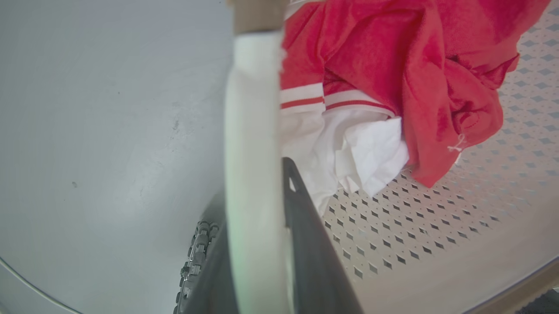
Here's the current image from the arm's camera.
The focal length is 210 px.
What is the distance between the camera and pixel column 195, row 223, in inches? About 19.0 inches.
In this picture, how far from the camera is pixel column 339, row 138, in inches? About 6.8 inches.
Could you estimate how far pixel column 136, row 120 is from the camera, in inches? About 15.9 inches.
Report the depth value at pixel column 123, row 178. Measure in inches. About 16.8 inches.
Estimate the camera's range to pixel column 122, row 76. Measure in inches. About 15.1 inches.
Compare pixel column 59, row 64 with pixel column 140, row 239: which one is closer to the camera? Pixel column 59, row 64.
